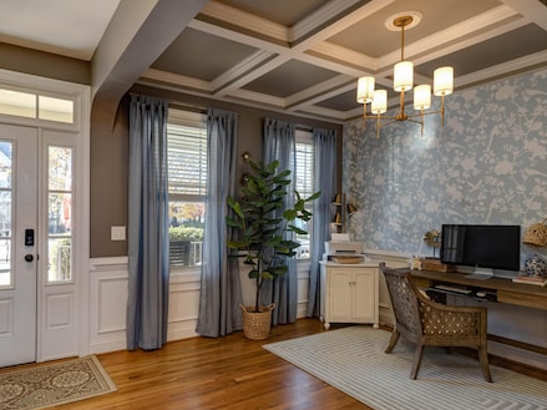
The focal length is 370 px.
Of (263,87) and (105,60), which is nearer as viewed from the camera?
(105,60)

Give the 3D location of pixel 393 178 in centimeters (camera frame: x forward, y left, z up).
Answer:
(465, -142, 31)

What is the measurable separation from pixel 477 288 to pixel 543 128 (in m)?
1.51

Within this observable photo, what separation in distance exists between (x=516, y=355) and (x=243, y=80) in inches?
142

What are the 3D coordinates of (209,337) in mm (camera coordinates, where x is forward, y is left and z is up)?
(3878, 693, -1421)

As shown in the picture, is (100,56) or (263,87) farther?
(263,87)

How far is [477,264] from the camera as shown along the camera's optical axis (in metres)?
3.67

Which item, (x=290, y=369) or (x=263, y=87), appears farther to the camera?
(x=263, y=87)

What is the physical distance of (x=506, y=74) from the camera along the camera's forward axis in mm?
3660

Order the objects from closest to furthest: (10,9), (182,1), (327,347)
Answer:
(182,1), (10,9), (327,347)

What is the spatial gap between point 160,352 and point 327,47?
123 inches

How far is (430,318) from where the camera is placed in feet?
10.3

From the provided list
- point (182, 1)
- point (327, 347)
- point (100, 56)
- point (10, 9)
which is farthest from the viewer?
point (327, 347)

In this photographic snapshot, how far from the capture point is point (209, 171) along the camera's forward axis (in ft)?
13.0

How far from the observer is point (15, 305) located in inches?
115

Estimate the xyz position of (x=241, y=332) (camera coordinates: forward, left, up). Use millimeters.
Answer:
(4129, 381, -1444)

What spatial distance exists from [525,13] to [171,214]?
324cm

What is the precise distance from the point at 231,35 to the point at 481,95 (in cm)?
264

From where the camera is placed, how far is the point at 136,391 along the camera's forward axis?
2.62 meters

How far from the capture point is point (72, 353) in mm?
3186

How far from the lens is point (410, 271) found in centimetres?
391

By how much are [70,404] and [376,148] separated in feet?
13.7

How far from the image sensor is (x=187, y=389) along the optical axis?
2708 millimetres
